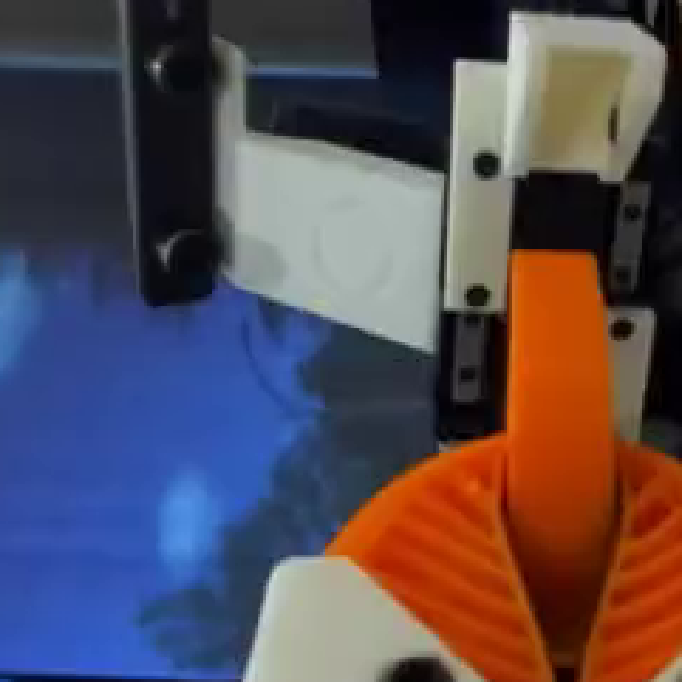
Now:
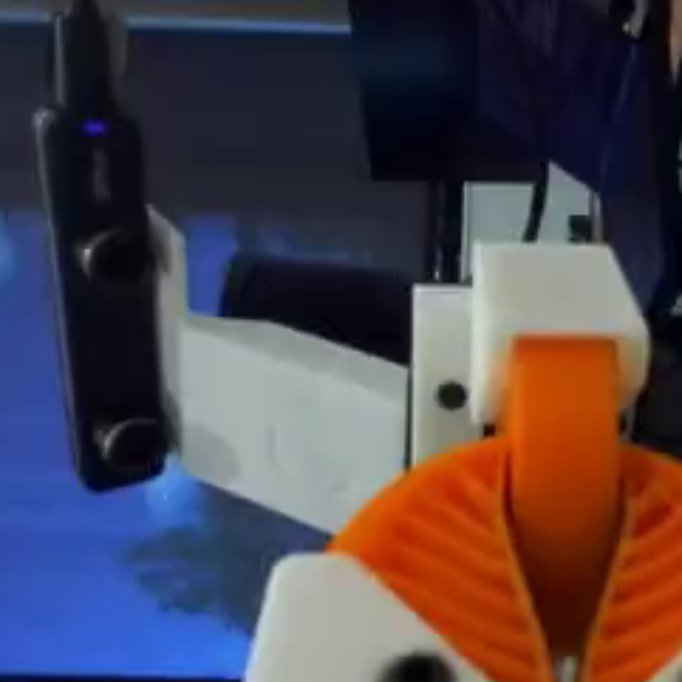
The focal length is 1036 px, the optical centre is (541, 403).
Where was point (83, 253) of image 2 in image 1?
[153, 67]
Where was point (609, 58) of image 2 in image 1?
hidden
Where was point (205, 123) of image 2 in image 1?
hidden
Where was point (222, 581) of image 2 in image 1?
[242, 599]
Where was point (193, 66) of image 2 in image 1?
hidden
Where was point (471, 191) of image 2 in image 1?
hidden
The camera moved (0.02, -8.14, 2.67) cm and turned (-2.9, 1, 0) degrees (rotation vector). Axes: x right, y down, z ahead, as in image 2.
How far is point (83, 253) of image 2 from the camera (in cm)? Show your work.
Same point in image 1: (153, 67)
Lens distortion: small
Corrected for the turn = (153, 67) rotated by (2.9, -1, 0) degrees = (125, 6)
Disparity in y = 6 − 253 = -247 px
Pixels from centre = 6 − 403 = -397 px
Depth = (focal length × move down − pixels from centre × move ahead) ÷ disparity = (1036 × (-8.14) − (-397) × 2.67) ÷ (-247) = (-8433.04 − (-1059.99)) ÷ (-247) = -7373.05 ÷ (-247) = 29.9 cm
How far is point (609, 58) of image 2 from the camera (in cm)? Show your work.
Same point in image 1: hidden, so can't triangulate
Depth ≈ 98.5 cm
